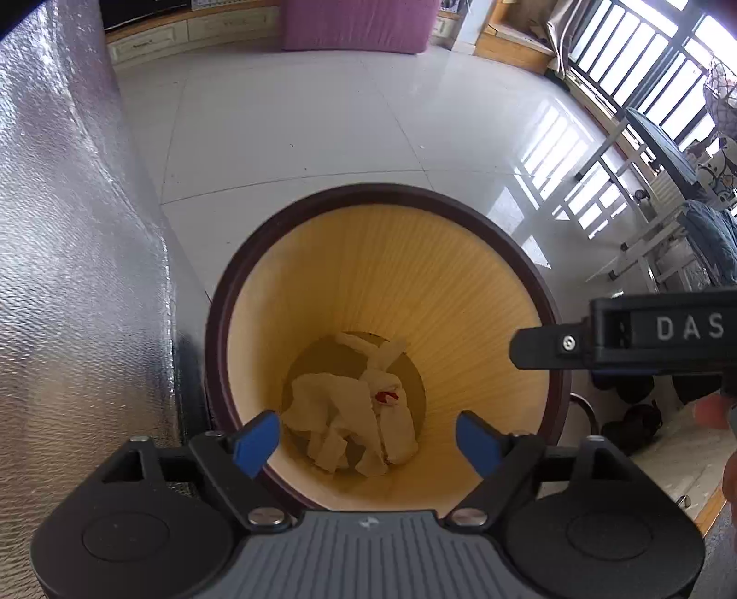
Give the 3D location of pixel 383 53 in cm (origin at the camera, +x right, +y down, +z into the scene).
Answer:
(7.4, -139.4, 126.4)

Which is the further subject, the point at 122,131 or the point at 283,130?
the point at 283,130

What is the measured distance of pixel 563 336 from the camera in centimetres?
10.9

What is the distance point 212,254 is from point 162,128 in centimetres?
64.3

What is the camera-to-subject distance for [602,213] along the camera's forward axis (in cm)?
113.7

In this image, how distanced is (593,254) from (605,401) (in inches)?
21.22

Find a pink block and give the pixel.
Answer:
(359,23)

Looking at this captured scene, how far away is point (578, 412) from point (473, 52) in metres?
1.998

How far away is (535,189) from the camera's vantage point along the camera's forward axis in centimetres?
107.0

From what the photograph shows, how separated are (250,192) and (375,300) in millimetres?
654

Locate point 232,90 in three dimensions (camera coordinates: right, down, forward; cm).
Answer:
(-51.7, -94.4, 99.4)

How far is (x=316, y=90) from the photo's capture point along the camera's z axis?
1055 millimetres

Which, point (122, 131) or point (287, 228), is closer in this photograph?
point (287, 228)

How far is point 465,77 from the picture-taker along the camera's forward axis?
1.316 meters

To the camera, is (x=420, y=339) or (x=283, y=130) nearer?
(x=420, y=339)

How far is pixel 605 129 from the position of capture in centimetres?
149.1

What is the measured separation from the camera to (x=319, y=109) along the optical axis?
1009 mm

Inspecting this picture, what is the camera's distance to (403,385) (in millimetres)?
449
